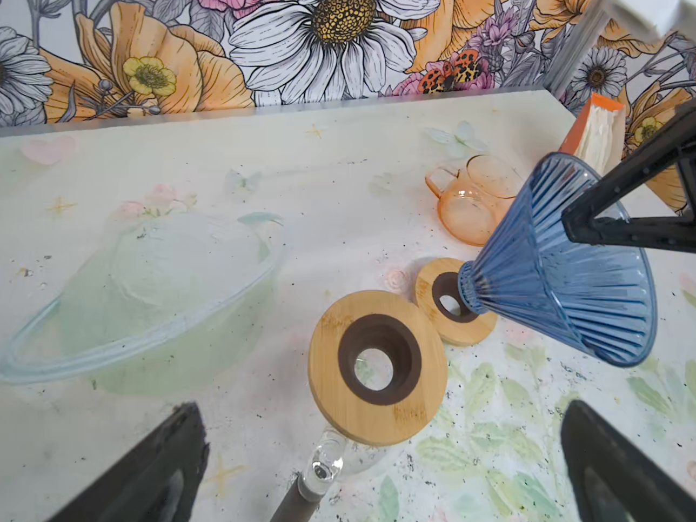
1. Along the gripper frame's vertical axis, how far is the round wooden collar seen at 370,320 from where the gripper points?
10 centimeters down
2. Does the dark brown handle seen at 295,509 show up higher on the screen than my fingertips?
no
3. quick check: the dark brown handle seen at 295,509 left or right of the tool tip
left
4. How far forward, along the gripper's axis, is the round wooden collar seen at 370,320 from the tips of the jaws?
~15 centimeters
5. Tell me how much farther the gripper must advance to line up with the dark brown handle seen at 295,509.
~7 centimeters
